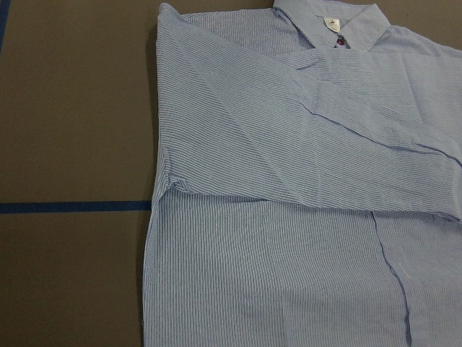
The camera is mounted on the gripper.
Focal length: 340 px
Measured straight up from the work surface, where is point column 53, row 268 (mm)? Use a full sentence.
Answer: Measured up from the work surface, point column 53, row 268 is at 0 mm.
